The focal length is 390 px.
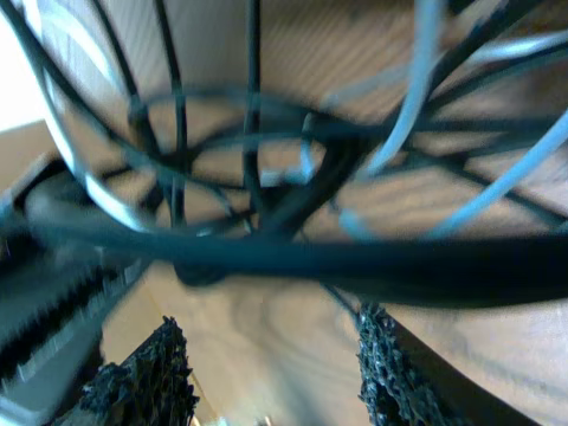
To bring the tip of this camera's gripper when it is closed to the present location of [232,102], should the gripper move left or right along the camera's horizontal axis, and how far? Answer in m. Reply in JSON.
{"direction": "left", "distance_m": 0.026}

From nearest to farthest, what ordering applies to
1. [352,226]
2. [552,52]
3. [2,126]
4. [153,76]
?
1. [552,52]
2. [352,226]
3. [153,76]
4. [2,126]

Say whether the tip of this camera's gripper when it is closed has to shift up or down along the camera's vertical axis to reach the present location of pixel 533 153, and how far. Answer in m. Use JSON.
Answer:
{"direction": "up", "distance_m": 0.053}

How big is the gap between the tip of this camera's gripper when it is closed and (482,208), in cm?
9.7

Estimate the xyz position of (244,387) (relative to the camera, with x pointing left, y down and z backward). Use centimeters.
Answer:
(5.5, 23.8, -52.0)

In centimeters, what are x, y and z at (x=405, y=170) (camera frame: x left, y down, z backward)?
(-4.9, -1.7, -16.0)

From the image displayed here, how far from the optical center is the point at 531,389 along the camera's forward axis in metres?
0.157

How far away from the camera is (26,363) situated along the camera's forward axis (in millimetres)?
115

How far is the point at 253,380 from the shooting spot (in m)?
0.469

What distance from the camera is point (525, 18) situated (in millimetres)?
108

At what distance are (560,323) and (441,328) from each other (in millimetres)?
52

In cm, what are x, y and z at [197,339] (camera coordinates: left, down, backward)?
(14.8, 21.3, -64.2)

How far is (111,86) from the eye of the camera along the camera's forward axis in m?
0.429

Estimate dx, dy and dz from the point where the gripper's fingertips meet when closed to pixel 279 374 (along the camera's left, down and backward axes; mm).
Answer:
(-2, 128, -292)

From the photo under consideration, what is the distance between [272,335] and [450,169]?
10.20 inches

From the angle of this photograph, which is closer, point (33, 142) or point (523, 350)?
point (523, 350)

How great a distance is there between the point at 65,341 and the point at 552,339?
167mm

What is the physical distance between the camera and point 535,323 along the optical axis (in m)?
0.143

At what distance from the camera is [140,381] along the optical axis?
0.226 feet

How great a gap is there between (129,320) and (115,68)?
0.625 metres

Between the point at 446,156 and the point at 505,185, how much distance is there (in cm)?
2.2

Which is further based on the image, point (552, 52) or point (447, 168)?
point (447, 168)

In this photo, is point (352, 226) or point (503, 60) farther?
point (352, 226)

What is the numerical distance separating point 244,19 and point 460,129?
126 mm

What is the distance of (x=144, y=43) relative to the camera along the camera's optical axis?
1.014 feet

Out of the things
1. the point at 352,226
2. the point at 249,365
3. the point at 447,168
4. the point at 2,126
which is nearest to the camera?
the point at 447,168

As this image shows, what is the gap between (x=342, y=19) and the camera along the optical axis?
6.02 inches
